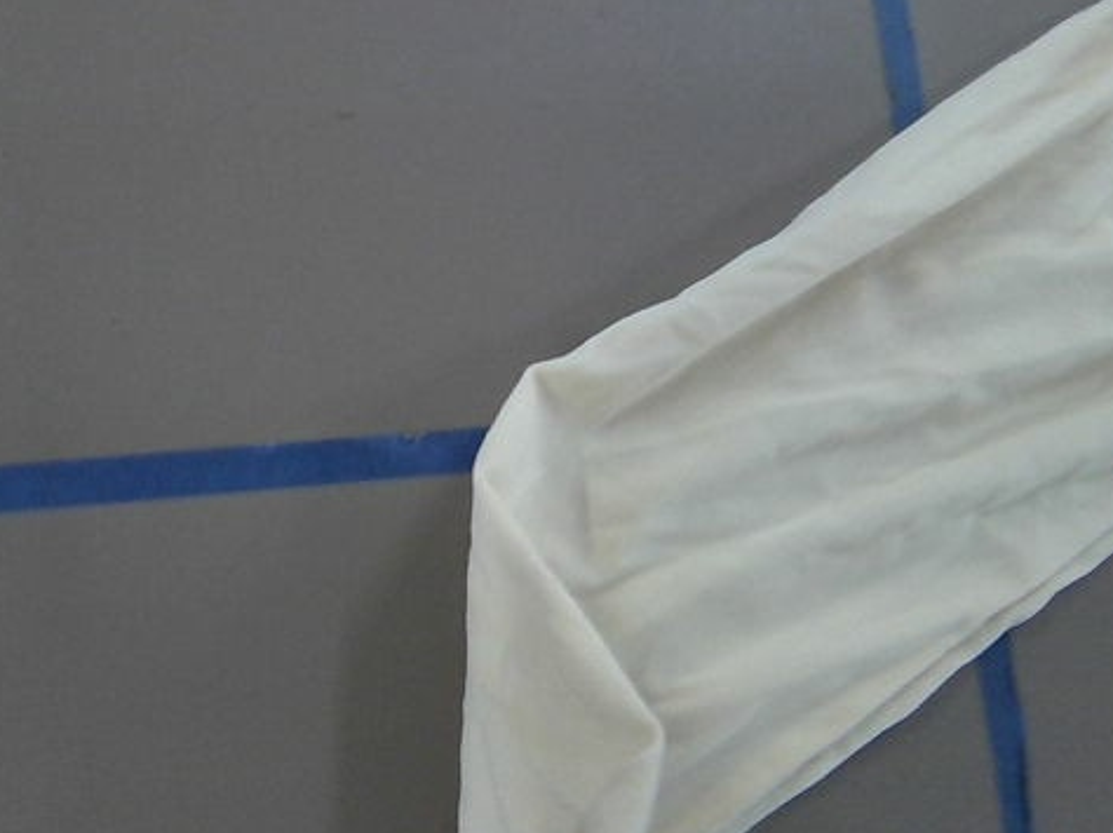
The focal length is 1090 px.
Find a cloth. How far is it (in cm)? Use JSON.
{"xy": [778, 500], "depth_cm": 25.2}
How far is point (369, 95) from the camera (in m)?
0.251
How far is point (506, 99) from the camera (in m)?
0.259
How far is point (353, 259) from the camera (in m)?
0.245
